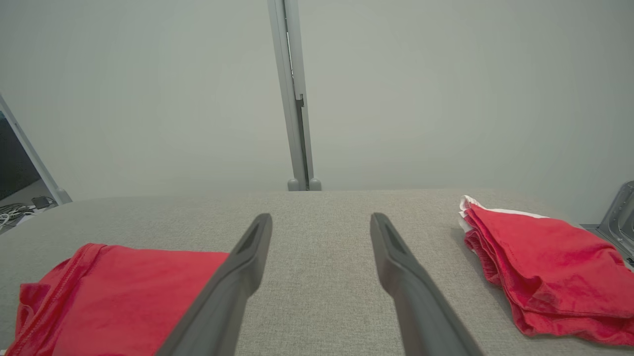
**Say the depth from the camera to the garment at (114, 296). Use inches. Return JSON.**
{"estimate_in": 8.8}

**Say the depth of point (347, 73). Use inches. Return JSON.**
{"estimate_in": 25.4}

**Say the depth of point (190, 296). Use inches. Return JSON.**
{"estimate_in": 9.1}

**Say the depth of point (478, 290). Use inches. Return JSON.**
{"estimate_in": 9.9}

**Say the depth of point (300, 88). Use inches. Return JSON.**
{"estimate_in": 26.9}

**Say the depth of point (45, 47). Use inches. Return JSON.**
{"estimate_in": 27.5}

